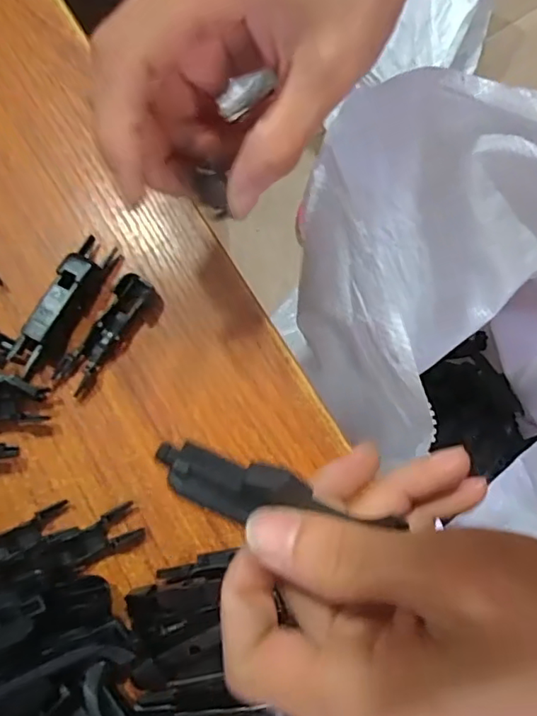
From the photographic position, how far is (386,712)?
0.409 feet

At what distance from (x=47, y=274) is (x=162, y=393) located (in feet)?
0.247

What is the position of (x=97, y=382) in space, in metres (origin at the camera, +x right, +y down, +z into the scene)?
(-0.072, 0.011, 0.238)

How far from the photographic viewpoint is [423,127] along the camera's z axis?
30.8 centimetres

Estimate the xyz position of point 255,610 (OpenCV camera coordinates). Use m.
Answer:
(-0.004, 0.070, 0.154)

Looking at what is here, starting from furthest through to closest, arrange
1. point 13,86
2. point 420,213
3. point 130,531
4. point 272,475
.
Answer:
1. point 420,213
2. point 13,86
3. point 130,531
4. point 272,475

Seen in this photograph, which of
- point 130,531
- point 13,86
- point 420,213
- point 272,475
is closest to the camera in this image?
point 272,475

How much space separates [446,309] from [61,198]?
0.757 feet

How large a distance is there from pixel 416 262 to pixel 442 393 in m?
0.151

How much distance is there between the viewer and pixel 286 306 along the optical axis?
0.367 meters

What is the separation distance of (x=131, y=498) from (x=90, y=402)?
0.144 ft

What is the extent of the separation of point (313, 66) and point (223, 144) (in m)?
0.041

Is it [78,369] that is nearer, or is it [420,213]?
[78,369]

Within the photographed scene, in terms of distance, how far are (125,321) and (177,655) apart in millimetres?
132

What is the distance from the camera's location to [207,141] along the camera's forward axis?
0.644 feet

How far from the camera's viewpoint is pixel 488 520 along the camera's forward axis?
1.331 feet

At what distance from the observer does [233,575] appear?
0.522 feet

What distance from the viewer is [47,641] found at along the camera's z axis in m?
0.206

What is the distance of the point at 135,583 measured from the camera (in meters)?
0.221

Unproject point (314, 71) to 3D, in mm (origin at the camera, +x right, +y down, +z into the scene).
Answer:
(14, -88, 174)

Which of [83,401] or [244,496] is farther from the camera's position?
[83,401]

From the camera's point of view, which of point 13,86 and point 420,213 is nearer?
point 13,86

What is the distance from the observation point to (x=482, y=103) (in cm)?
28.1
